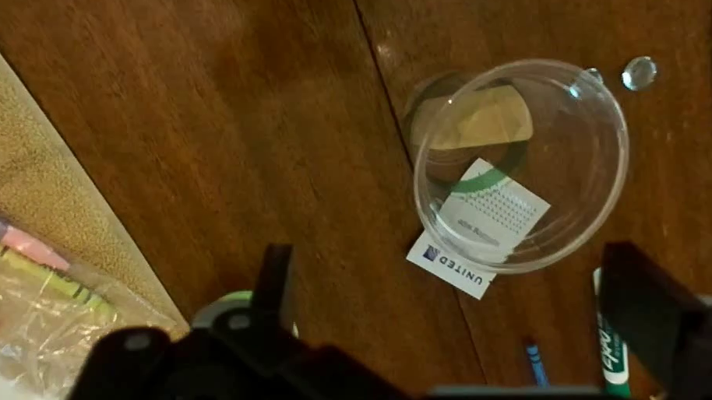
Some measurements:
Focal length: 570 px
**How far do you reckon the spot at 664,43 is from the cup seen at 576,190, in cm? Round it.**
Approximately 10cm.

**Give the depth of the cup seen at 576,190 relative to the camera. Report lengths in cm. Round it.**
About 37cm.

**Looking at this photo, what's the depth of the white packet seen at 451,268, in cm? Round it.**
It's roughly 38cm from the lens.

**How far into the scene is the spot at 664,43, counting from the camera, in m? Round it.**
Depth: 0.35m.

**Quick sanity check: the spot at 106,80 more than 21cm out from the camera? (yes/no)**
Yes.

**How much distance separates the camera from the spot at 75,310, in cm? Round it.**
Maybe 34cm.

